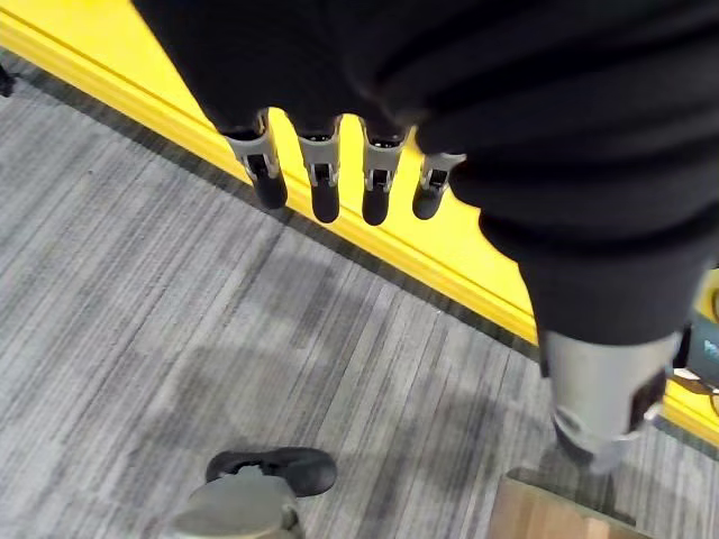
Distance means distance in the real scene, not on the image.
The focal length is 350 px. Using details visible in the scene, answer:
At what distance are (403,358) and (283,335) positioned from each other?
0.224 metres

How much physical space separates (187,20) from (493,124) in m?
0.057

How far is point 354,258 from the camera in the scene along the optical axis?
660mm

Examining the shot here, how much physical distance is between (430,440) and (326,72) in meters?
0.664

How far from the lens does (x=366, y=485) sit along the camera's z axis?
590 mm

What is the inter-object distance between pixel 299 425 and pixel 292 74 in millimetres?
582

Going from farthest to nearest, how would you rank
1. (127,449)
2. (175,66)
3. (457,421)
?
(457,421) > (127,449) > (175,66)

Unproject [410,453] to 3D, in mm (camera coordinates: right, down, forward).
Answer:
(81, 291, 621)

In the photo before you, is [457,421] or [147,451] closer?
[147,451]

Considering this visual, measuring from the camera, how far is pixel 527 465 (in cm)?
68.1

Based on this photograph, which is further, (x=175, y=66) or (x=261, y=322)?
(x=261, y=322)

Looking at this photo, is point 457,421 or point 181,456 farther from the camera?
point 457,421

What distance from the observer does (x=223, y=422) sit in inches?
21.62

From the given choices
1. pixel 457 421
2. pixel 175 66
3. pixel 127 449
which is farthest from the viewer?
pixel 457 421

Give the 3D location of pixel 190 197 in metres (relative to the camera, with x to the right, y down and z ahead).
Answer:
(-0.299, -0.158, 0.603)

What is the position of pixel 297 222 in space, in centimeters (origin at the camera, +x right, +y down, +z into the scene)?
(-12.4, -12.2, 64.2)

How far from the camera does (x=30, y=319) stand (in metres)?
0.512

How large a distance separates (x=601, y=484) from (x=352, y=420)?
0.554 meters

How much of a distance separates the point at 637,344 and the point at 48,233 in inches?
28.45

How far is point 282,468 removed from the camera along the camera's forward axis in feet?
1.757

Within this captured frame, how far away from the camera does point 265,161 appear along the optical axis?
0.137 metres

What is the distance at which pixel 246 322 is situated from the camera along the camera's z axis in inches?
23.08

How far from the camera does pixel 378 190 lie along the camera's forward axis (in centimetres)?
17.9
